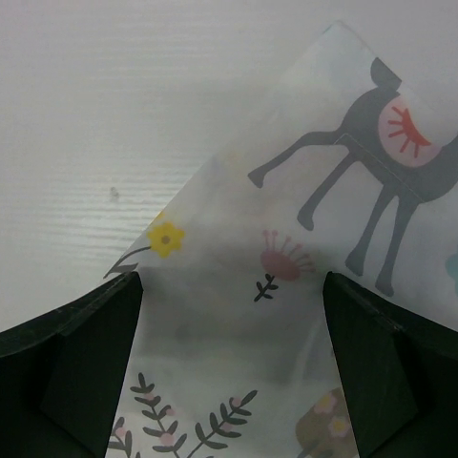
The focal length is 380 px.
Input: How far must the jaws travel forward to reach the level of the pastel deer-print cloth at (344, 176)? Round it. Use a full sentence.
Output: The approach depth from the fingertips to the pastel deer-print cloth at (344, 176) is about 3 centimetres.
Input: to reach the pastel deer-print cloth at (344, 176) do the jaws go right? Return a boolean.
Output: true
